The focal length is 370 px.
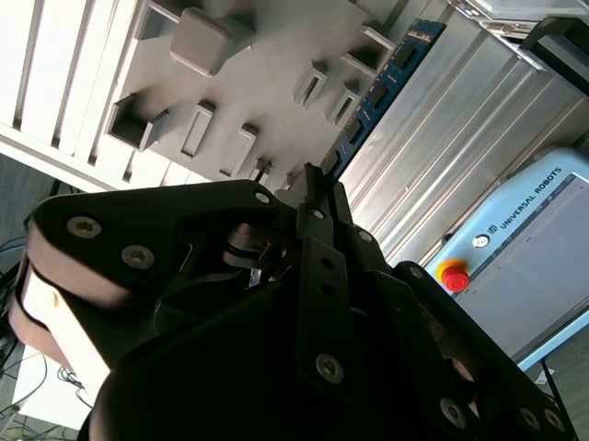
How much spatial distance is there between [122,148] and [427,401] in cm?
39.8

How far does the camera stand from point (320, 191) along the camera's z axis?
152mm

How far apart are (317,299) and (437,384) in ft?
0.10

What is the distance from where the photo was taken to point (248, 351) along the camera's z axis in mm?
70

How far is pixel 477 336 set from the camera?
10.4cm

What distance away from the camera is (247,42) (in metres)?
0.30

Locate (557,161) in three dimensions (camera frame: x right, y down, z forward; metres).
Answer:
(0.256, -0.055, 0.350)

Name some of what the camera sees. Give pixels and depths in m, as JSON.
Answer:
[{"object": "stick", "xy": [379, 87], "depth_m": 0.152}]

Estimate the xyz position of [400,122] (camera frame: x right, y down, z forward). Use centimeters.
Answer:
(10.9, -9.6, 36.8)

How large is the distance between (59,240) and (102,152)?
14.48 inches

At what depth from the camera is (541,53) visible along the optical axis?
0.694 feet

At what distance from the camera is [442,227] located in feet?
1.41

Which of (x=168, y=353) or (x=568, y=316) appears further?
(x=568, y=316)

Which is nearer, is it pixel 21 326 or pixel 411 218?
pixel 21 326

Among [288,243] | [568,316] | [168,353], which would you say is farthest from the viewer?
[568,316]

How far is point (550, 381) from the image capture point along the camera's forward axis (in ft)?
5.50

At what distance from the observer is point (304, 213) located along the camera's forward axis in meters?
0.12

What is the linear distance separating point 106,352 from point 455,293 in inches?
17.36
